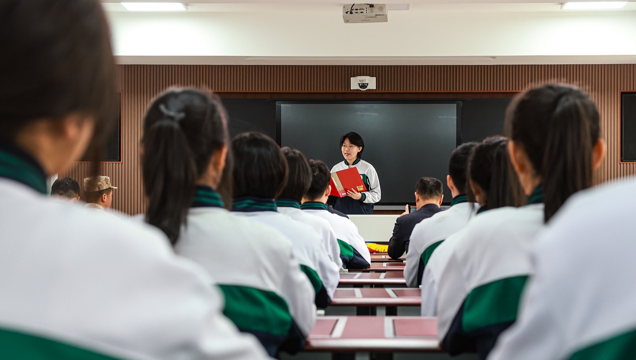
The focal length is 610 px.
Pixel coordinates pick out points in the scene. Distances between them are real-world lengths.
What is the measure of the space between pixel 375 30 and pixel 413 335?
5175 mm

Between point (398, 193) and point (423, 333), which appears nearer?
point (423, 333)

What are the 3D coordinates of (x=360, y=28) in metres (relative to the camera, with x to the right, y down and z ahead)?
(0.45, -1.63, 6.48)

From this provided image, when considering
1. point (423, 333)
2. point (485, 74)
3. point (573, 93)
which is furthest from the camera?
point (485, 74)

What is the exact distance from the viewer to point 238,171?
2243mm

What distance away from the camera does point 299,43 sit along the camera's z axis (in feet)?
21.2

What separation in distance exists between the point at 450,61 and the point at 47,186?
267 inches

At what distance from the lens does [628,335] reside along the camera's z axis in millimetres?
558

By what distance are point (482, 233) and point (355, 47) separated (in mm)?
5320

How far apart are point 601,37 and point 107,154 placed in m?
5.99

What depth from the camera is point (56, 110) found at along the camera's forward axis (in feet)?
2.11

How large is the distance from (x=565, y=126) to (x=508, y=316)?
46 cm

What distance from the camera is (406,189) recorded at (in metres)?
7.47

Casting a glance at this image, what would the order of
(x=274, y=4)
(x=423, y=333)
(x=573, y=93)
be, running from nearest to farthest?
(x=573, y=93)
(x=423, y=333)
(x=274, y=4)

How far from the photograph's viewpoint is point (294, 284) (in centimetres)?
157

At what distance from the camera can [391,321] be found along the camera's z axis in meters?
1.92

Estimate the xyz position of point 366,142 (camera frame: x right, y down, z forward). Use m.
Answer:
(0.60, -0.46, 7.46)

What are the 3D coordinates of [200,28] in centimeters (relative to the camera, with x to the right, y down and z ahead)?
(-125, -161, 651)

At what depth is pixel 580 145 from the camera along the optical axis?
4.35ft

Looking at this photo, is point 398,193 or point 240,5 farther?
point 398,193

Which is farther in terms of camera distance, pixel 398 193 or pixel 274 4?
pixel 398 193

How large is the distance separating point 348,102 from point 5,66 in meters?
6.94

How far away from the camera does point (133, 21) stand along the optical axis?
6526 millimetres
